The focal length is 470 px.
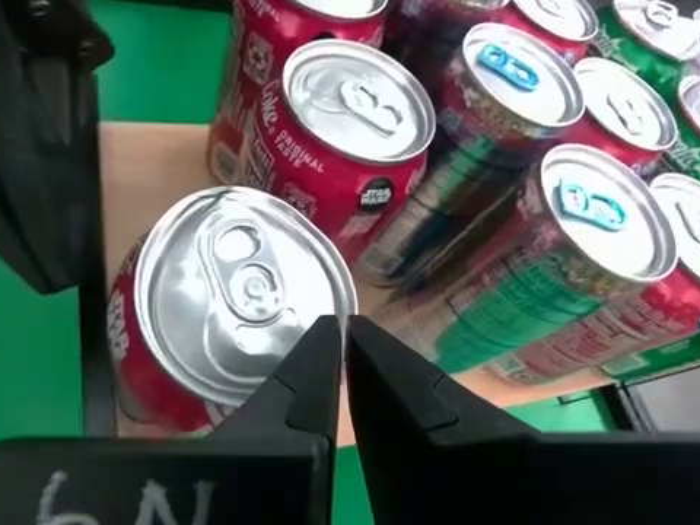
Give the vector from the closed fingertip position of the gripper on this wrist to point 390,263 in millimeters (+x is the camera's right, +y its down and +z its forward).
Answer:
(21, -17, 146)

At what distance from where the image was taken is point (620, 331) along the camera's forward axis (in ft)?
0.673

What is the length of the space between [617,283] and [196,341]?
12.4 cm

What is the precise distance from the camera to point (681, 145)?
0.780 ft

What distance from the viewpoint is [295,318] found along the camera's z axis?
4.53 inches

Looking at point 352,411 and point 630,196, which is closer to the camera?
point 352,411

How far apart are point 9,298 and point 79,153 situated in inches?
10.26

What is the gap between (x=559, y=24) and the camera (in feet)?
0.770

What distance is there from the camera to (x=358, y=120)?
155 mm

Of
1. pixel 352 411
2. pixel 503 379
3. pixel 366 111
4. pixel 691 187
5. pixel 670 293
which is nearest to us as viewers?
pixel 352 411

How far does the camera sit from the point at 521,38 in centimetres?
19.3

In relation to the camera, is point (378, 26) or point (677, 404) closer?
point (378, 26)

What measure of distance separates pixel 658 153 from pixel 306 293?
179 millimetres

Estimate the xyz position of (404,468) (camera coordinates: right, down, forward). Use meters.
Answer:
(0.007, 0.028, 0.066)

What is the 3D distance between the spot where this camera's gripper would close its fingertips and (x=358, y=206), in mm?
60

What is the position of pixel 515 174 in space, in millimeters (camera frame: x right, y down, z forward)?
(64, -34, 190)

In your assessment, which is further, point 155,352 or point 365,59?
point 365,59

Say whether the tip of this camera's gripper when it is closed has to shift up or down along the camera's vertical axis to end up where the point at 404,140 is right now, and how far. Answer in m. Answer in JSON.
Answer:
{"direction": "up", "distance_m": 0.058}

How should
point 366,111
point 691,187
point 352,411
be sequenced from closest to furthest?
point 352,411 → point 366,111 → point 691,187

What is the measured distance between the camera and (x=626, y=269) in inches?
5.99

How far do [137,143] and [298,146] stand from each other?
0.156m

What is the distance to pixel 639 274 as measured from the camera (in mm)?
153

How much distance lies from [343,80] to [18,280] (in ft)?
1.015

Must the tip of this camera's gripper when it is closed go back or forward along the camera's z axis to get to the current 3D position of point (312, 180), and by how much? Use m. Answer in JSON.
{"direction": "forward", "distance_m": 0.040}

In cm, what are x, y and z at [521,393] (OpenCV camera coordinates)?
(9.5, 7.3, 27.4)

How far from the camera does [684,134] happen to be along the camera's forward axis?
0.236m

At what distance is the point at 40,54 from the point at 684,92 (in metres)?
0.279
